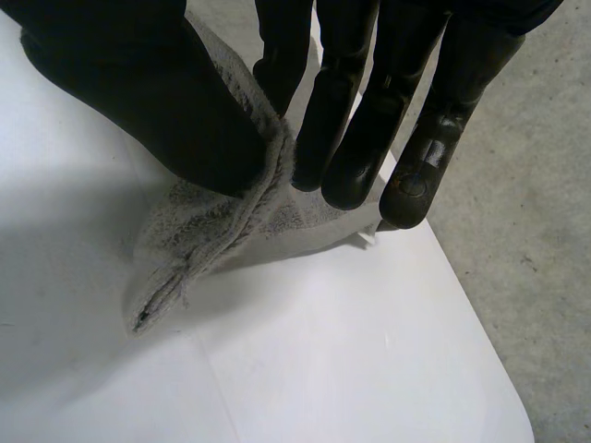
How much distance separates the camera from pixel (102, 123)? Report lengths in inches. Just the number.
7.2
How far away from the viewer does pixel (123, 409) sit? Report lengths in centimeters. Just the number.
13.1
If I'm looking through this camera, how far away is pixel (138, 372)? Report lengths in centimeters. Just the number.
14.1
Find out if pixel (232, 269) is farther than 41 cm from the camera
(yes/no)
No
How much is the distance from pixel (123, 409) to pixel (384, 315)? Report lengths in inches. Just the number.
9.4
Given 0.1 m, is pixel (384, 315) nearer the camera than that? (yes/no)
No
